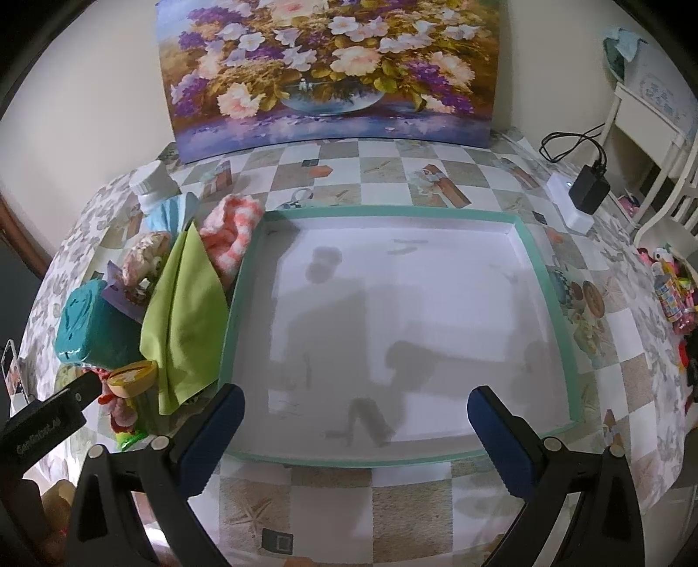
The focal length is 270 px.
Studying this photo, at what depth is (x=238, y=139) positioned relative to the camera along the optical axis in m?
0.381

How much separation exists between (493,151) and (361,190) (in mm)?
292

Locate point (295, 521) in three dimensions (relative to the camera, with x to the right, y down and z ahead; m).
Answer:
(-0.043, 0.161, 0.151)

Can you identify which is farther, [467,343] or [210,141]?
[210,141]

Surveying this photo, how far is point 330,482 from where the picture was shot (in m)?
0.168

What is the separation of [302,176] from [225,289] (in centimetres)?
20.2

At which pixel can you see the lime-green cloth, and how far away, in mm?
[186, 314], 191 mm

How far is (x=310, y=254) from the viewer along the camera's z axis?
26.6 centimetres

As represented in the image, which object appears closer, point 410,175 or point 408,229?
point 408,229

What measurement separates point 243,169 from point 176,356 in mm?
318

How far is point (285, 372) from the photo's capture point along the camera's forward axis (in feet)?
0.688

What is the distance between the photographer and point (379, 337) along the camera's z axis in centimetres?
22.2

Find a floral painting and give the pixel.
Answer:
(331,65)

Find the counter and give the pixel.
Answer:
[331, 514]

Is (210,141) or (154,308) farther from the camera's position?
(210,141)

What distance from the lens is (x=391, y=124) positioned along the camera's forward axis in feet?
1.220

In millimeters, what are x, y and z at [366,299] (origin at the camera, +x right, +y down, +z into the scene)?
(12, -7, 239)

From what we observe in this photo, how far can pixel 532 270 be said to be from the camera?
0.782 feet

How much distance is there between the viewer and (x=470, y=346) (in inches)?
8.43

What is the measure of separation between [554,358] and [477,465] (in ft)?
0.401
